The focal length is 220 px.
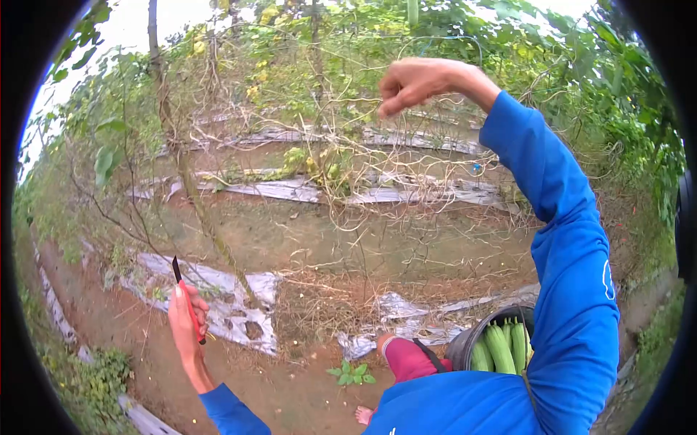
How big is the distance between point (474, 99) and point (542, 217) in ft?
0.59

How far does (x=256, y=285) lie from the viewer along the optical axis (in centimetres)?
144.1

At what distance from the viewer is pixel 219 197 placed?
7.085ft

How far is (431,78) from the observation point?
219 millimetres

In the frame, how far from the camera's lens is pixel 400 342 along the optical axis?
2.347ft

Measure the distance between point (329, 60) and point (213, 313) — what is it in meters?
2.11

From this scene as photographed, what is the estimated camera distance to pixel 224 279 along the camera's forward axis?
142.3 cm

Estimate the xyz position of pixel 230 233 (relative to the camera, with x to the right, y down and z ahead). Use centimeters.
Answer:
(-120.0, 6.3, 194.3)

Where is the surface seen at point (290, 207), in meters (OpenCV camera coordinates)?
(-0.635, -0.198, 2.169)

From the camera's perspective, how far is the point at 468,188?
246.4cm

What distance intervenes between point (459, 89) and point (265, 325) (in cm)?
151.2

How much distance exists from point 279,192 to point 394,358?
2035mm

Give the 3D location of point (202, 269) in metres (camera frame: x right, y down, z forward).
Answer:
(-1.269, 0.357, 1.540)

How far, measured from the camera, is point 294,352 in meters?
1.21

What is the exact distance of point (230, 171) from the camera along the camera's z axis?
2163mm

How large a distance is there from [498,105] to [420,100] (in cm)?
10.3

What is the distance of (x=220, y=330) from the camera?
1201 mm
